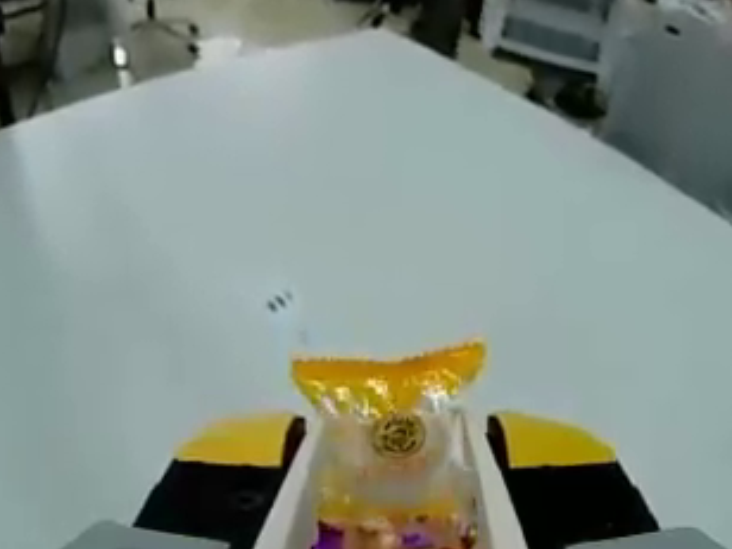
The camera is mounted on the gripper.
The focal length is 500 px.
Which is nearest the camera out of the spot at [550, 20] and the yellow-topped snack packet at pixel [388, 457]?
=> The yellow-topped snack packet at pixel [388, 457] is closer.
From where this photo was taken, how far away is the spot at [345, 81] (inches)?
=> 30.5 inches or so.
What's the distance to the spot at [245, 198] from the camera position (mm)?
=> I'd say 548 millimeters.
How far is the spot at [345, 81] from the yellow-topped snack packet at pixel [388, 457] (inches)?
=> I get 29.4 inches.
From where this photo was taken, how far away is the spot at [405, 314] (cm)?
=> That's 46.4 centimeters.
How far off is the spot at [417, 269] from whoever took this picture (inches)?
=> Somewhere near 19.9 inches.
